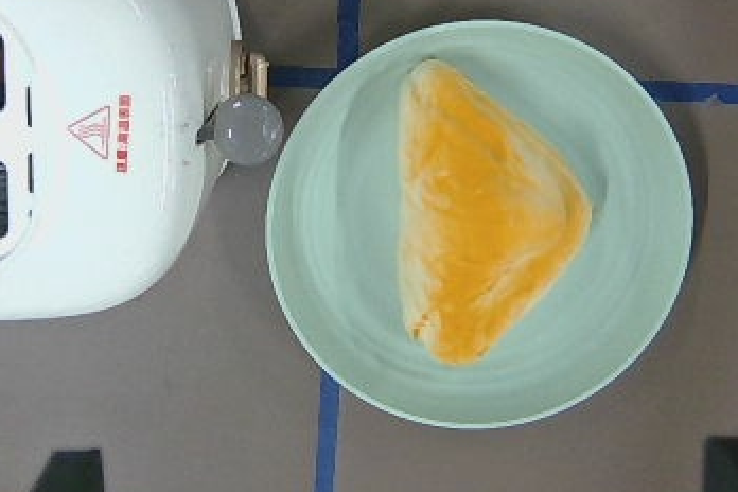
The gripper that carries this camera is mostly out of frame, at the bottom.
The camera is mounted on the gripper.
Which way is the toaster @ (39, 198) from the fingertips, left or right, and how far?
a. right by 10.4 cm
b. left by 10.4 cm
b.
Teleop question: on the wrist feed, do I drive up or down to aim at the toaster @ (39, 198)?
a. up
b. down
a.
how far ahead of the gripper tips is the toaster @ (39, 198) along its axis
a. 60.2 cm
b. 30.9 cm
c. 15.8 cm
c.
